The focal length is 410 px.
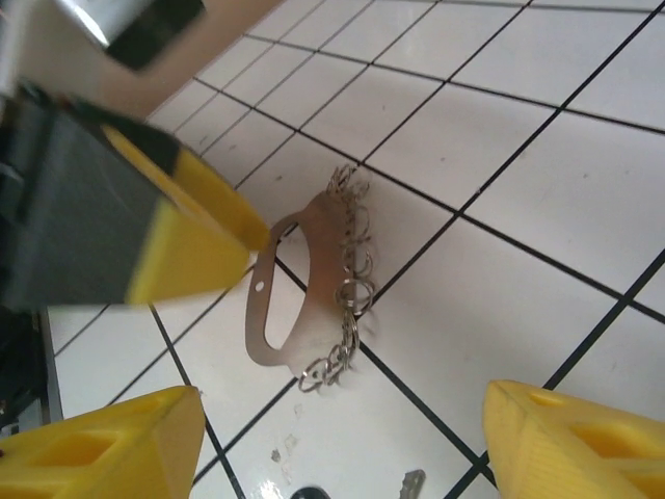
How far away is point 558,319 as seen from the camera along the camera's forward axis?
19.4 centimetres

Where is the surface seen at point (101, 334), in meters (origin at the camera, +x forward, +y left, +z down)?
(0.347, 0.197, 0.068)

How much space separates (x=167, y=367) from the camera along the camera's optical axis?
0.951 feet

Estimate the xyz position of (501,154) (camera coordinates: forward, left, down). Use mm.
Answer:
(267, -110, -65)

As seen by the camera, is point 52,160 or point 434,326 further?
point 434,326

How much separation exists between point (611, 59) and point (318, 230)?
0.756 ft

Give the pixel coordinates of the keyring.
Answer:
[322,250]

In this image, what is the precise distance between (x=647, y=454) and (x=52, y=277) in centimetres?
14.3

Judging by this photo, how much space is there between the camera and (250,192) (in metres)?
0.367

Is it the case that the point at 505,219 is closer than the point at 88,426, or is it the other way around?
the point at 88,426

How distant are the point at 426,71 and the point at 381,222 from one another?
0.538ft

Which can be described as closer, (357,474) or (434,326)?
(357,474)

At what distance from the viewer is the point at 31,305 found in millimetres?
119

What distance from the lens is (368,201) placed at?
0.296 meters

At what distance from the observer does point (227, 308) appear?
0.976ft

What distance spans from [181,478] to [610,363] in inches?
6.95

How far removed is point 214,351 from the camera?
279mm

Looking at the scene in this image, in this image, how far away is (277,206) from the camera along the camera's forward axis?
1.113 ft
